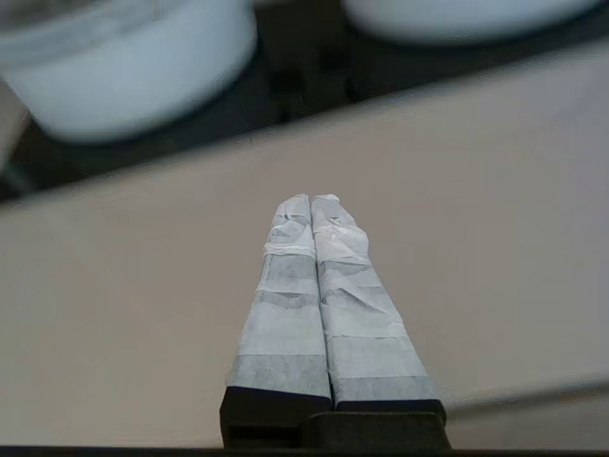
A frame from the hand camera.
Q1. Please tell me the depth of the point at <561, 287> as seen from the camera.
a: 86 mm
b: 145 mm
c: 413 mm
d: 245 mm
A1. d

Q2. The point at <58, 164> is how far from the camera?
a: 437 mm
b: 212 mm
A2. a

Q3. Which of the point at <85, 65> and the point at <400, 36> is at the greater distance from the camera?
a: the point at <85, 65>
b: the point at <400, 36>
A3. b

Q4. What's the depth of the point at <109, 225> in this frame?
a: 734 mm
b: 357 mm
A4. b

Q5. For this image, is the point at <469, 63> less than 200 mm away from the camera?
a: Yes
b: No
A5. b

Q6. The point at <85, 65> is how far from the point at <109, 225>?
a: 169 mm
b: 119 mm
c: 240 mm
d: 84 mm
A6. a

